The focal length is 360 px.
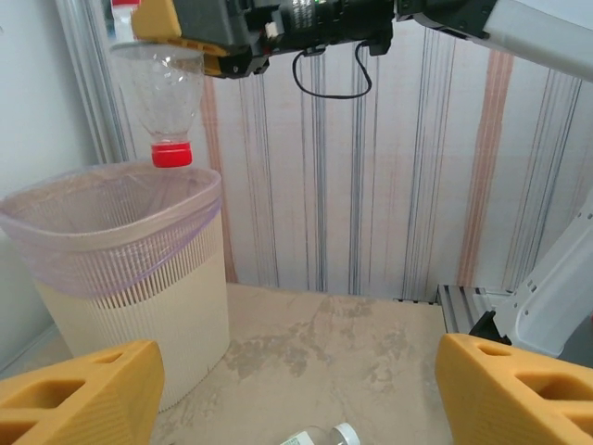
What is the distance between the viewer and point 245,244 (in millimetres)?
841

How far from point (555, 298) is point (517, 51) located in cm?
24.6

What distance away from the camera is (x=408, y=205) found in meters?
0.709

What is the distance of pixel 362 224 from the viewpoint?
0.750 m

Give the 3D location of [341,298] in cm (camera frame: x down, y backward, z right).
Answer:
(16.1, -73.8, 9.9)

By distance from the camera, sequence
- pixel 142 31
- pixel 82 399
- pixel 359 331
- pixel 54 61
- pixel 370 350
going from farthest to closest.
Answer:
pixel 54 61
pixel 359 331
pixel 370 350
pixel 142 31
pixel 82 399

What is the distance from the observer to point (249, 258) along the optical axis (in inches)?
33.59

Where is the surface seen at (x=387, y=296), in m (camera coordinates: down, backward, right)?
(0.169, -0.806, 0.212)

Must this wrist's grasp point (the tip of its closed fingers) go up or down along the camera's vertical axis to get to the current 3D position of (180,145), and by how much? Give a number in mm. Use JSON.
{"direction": "up", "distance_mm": 95}

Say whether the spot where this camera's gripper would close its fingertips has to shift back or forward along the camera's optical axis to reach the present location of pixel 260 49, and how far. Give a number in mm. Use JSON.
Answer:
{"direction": "forward", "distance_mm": 188}

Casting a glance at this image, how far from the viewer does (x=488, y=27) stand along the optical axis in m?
0.282

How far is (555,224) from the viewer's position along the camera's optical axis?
2.153ft

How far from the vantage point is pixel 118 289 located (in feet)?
1.346

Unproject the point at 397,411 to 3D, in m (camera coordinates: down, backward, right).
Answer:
(0.266, -0.500, 0.147)

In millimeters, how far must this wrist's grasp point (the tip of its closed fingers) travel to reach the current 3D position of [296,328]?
595

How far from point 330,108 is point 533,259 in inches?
19.18

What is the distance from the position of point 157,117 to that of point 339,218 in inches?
20.53

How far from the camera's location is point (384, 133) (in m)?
0.664

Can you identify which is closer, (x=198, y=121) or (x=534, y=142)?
(x=534, y=142)

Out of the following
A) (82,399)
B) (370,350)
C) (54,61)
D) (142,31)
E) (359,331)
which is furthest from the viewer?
(54,61)

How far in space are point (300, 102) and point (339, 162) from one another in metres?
0.136

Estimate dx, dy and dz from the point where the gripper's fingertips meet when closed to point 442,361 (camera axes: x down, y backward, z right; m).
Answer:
(0.001, 0.004, 0.037)

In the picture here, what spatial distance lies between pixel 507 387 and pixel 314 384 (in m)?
0.533

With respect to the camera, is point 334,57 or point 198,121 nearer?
point 334,57

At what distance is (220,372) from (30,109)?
619 mm

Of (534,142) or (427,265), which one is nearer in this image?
(534,142)

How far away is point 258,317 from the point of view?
698mm
